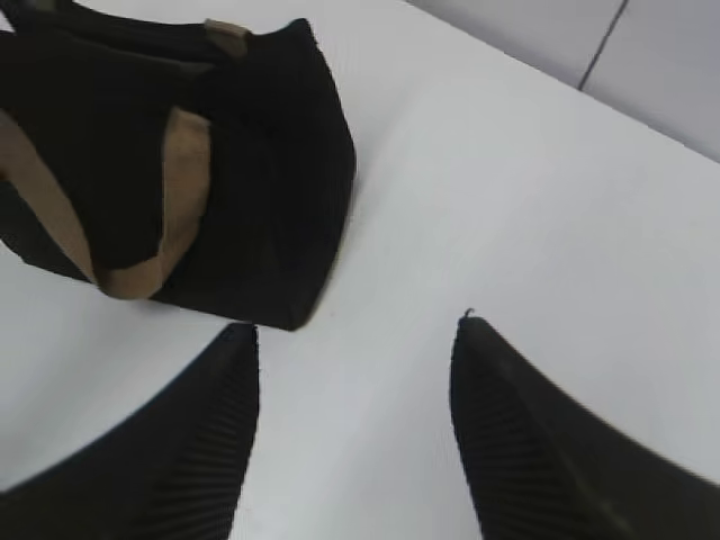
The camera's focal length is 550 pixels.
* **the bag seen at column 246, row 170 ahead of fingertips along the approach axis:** 20.0 centimetres
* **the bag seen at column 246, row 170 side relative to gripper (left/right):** left
